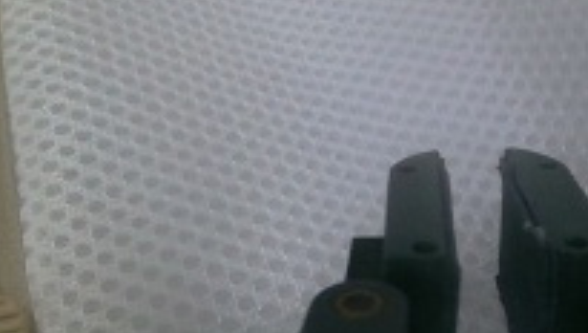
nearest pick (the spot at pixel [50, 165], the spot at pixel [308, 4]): spot at pixel [50, 165]
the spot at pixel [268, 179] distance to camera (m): 0.133
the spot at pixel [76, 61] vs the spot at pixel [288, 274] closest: spot at pixel [288, 274]
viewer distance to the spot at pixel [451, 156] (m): 0.126
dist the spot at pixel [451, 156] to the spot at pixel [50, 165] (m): 0.080
